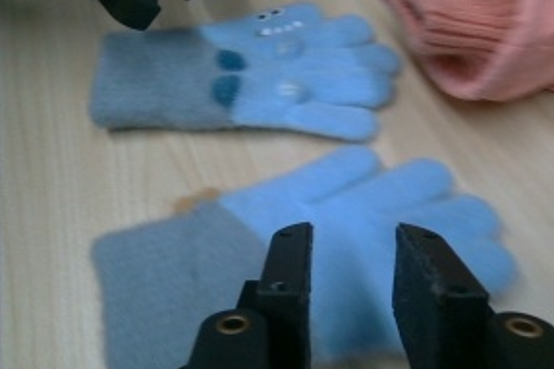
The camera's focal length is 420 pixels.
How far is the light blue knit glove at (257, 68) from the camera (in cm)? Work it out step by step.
Actual size: about 13.4 cm
Edge pixels: (99, 61), (392, 75)
Size in pixels = sqrt((392 - 99)^2 + (75 - 61)^2) = 293 px
Depth = focal length * actual size / size in pixels = 420 * 13.4 / 293 = 19.2 cm
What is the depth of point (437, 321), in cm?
7.2
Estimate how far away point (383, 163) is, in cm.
16.5
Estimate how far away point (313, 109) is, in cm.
17.5
